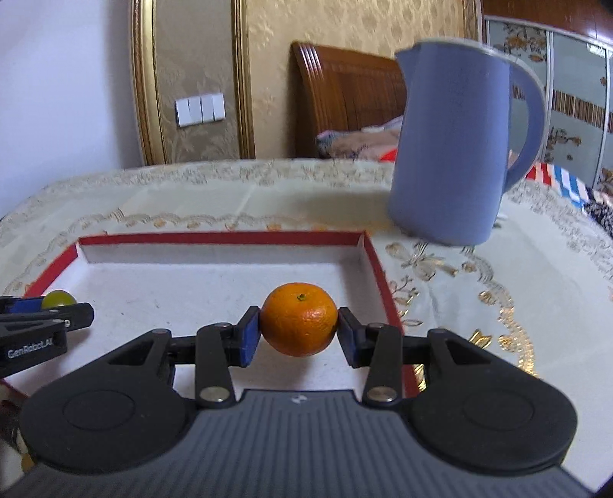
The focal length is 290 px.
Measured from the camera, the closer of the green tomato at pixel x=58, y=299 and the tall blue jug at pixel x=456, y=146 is the green tomato.
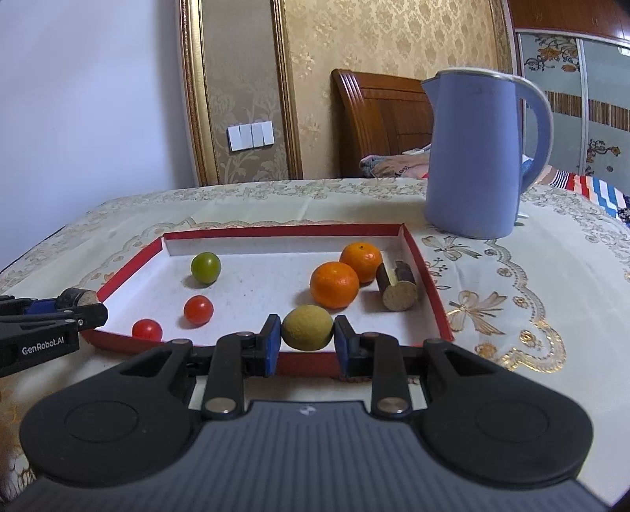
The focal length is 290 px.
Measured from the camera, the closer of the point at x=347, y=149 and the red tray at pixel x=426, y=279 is the red tray at pixel x=426, y=279.
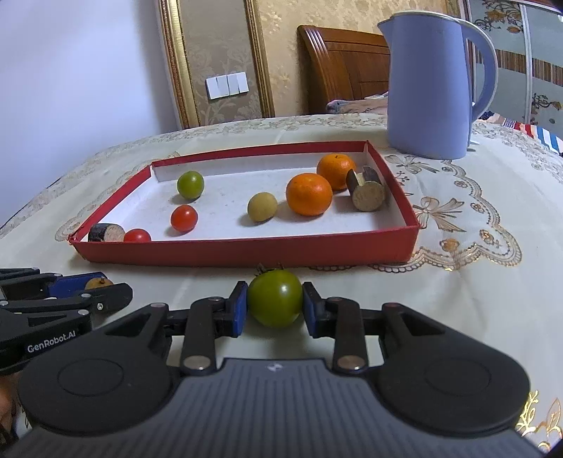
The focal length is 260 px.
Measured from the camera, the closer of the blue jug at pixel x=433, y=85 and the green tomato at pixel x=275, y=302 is the green tomato.
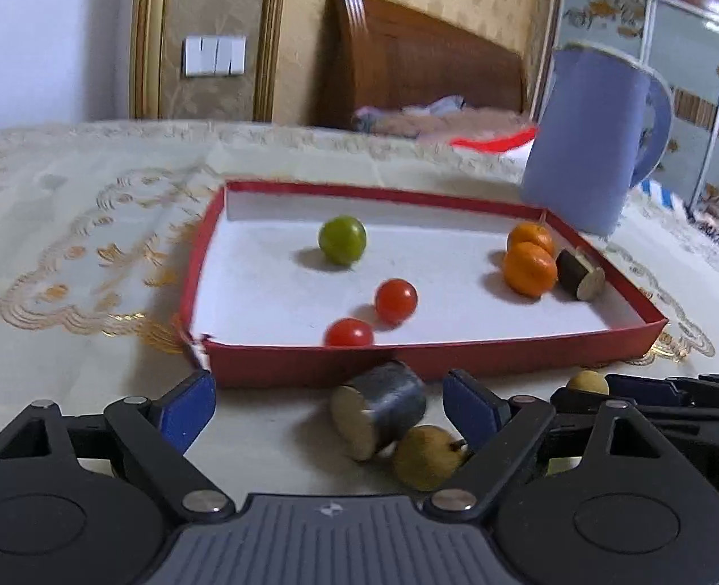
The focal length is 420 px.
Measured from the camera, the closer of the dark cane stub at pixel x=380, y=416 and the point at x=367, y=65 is the dark cane stub at pixel x=380, y=416.
